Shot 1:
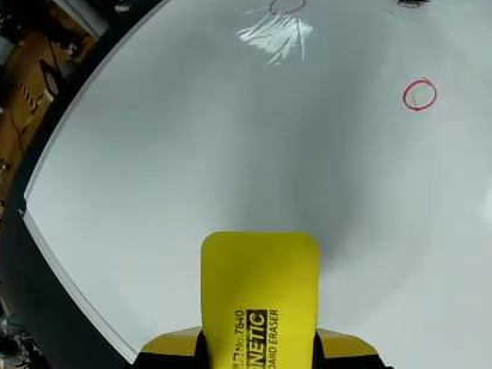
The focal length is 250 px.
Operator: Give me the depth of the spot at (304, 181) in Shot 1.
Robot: about 180 mm
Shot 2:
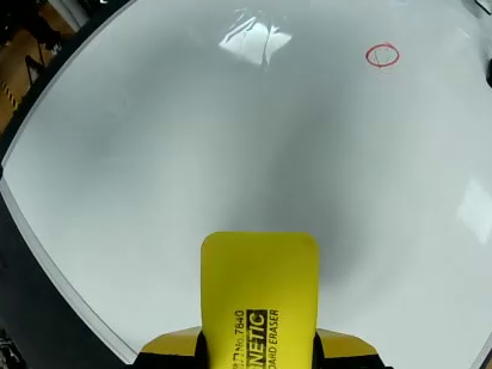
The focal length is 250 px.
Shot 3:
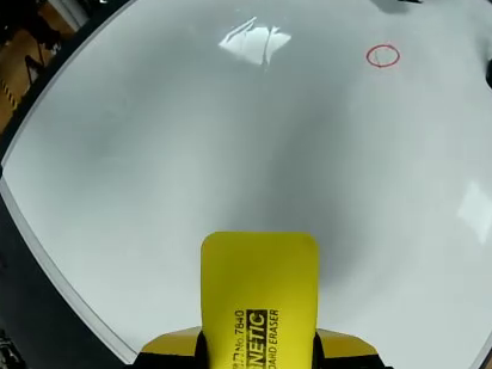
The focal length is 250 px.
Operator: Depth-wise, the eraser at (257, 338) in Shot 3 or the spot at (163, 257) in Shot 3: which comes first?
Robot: the eraser at (257, 338) in Shot 3
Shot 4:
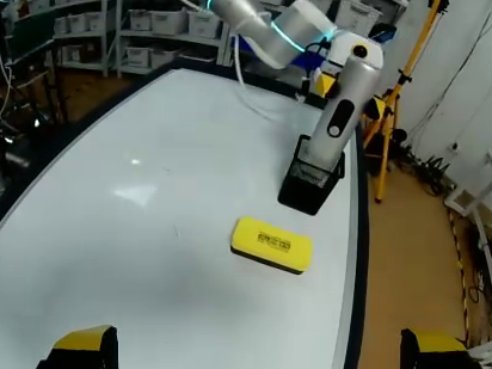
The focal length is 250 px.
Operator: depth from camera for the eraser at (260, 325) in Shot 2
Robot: about 80 mm
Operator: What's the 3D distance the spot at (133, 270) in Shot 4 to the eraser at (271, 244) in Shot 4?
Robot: about 189 mm
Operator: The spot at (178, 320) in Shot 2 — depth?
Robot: about 157 mm
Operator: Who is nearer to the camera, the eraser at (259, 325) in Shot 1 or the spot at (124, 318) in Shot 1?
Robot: the eraser at (259, 325) in Shot 1
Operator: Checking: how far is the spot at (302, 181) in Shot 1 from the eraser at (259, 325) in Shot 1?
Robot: about 117 mm
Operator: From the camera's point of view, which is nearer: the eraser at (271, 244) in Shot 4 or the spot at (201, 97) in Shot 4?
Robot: the eraser at (271, 244) in Shot 4
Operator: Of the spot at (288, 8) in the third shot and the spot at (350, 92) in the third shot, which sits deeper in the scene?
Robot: the spot at (288, 8) in the third shot
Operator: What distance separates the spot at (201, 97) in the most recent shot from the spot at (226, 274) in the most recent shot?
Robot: about 475 mm
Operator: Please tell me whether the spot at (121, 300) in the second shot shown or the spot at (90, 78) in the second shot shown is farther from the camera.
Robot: the spot at (90, 78) in the second shot shown
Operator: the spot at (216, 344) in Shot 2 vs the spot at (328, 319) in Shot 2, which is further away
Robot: the spot at (328, 319) in Shot 2
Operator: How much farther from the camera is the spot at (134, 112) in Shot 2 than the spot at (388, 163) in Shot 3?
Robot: 30 mm
